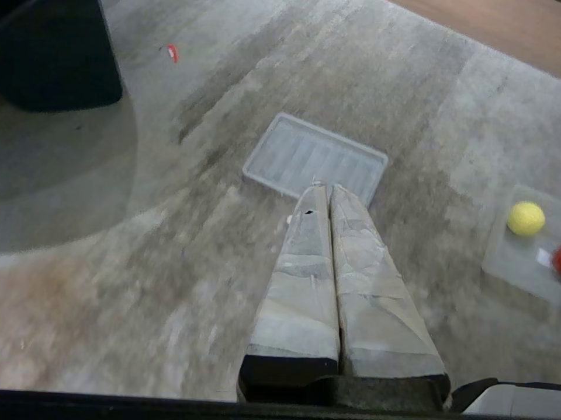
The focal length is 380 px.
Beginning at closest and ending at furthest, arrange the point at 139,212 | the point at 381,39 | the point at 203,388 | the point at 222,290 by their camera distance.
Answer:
the point at 203,388
the point at 222,290
the point at 139,212
the point at 381,39

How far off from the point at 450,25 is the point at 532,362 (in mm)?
869

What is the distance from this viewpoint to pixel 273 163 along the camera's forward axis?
2.681 ft

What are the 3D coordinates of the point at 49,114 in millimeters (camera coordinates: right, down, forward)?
(-518, -214, 865)

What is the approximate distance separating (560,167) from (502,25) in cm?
47.1

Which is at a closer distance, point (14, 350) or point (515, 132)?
point (14, 350)

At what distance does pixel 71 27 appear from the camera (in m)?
0.688

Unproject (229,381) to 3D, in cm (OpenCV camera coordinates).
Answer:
(-8.5, 28.7, 62.9)

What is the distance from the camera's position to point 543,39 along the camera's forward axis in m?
1.015

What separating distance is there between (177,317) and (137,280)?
0.349 ft

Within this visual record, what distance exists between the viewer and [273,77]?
930mm

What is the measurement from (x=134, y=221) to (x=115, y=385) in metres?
0.297

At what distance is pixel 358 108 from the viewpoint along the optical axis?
0.892 metres

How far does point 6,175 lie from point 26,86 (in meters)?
0.189

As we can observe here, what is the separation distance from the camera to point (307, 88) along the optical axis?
91.5cm

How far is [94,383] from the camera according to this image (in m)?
0.627

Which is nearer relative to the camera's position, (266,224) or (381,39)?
(266,224)

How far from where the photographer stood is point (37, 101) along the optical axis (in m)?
0.834

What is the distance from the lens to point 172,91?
2.969 ft

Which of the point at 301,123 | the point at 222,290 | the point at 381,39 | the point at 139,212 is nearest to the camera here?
the point at 222,290

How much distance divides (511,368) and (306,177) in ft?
1.695

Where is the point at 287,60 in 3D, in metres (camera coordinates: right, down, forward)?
(0.018, -0.374, 0.955)

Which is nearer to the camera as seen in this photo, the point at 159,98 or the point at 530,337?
the point at 530,337
